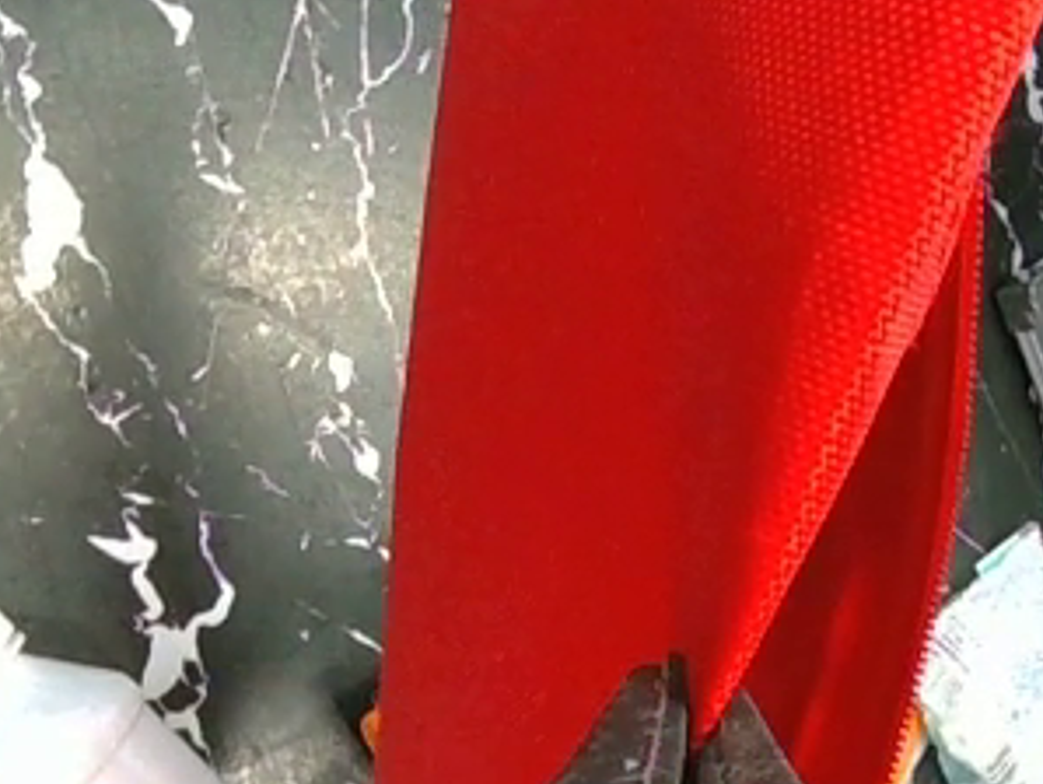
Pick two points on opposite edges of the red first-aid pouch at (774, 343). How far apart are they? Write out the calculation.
True span ≈ 7.3 cm
Endpoints: (417, 296), (972, 369)
Apparent span = √((972 − 417)² + (369 − 296)²) = 560 px
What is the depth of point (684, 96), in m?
0.137
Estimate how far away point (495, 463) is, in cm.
17.0
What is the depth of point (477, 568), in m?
0.174
